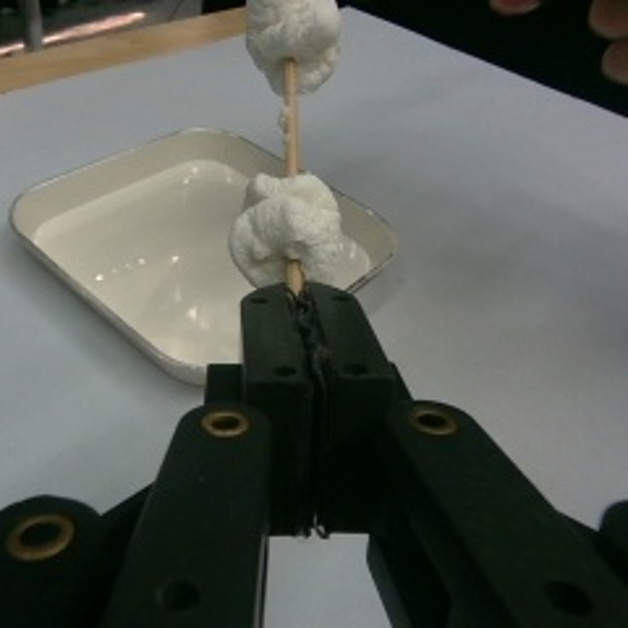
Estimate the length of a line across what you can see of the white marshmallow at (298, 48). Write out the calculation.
Real size: about 2.0 cm
Edges: (249, 48), (338, 48)
Size in the image = 338 - 249 = 89 px
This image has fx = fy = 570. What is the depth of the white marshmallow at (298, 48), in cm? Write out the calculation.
Distance = focal length * real size / size in the image = 570 * 2.0 / 89 = 12.8 cm
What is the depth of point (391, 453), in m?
0.071
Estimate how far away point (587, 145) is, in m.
0.435
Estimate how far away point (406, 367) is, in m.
0.253
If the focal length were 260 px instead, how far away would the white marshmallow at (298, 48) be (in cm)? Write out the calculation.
Distance = focal length * real size / size in the image = 260 * 2.0 / 89 = 5.8 cm
